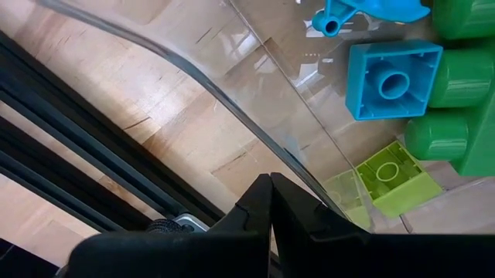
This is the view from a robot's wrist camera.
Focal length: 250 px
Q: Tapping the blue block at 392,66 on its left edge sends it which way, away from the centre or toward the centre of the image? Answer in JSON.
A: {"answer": "away from the centre"}
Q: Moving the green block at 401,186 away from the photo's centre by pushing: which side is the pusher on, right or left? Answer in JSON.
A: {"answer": "left"}
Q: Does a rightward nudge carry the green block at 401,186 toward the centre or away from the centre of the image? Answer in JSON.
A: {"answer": "away from the centre"}
